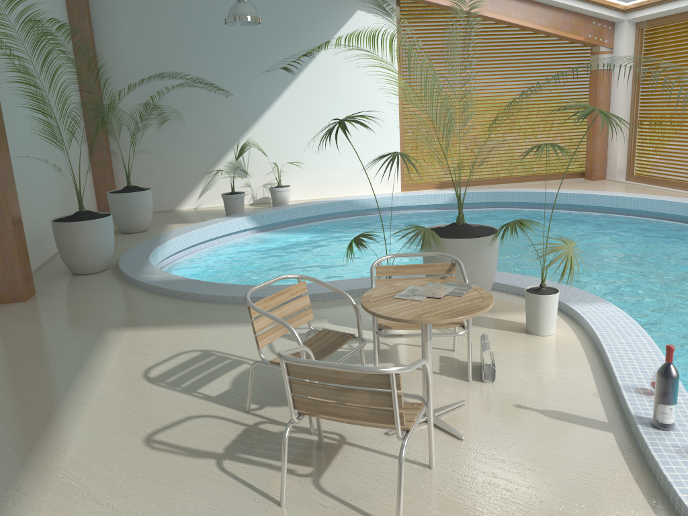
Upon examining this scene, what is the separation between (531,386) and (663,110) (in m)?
9.65

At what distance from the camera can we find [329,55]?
36.3ft

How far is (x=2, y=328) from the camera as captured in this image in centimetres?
523

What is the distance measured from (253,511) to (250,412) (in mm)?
922

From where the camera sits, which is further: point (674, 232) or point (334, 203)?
point (334, 203)

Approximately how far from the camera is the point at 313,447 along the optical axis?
3136 mm

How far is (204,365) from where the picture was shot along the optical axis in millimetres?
4241

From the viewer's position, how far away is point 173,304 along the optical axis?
5.64 m

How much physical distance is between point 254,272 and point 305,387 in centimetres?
513

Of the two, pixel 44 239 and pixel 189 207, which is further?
pixel 189 207

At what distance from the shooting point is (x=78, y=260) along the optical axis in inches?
266

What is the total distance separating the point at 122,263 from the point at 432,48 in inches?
306

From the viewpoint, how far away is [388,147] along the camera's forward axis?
38.3ft

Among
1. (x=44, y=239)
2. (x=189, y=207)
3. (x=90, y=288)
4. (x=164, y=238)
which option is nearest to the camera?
(x=90, y=288)

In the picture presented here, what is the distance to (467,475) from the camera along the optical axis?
2.84 m

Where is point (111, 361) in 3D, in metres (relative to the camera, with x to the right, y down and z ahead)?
(-1.71, 0.76, 4.38)

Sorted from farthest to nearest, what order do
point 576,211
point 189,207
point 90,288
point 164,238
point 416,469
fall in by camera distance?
point 189,207 > point 576,211 > point 164,238 > point 90,288 > point 416,469

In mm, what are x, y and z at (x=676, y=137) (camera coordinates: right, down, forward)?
(6092, -2211, 10925)

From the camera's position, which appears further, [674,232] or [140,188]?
[140,188]

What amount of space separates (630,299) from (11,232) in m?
6.11

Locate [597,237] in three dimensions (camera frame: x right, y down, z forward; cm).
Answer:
(362, -29, 851)

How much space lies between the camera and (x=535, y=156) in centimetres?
1783

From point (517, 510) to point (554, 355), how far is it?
1.72 m
